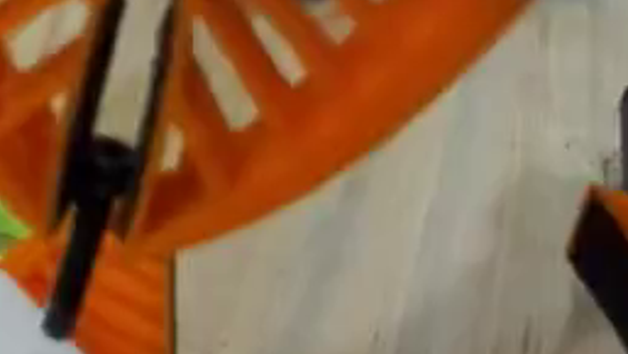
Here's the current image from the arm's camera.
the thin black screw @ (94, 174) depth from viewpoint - 5.3 inches
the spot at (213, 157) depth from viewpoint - 5.0 inches
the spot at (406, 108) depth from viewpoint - 4.9 inches
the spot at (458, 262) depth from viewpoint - 17.7 inches
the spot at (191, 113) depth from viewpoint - 5.0 inches
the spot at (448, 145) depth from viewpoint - 20.9 inches
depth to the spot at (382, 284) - 16.8 inches
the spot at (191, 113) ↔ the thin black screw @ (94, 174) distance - 0.8 inches
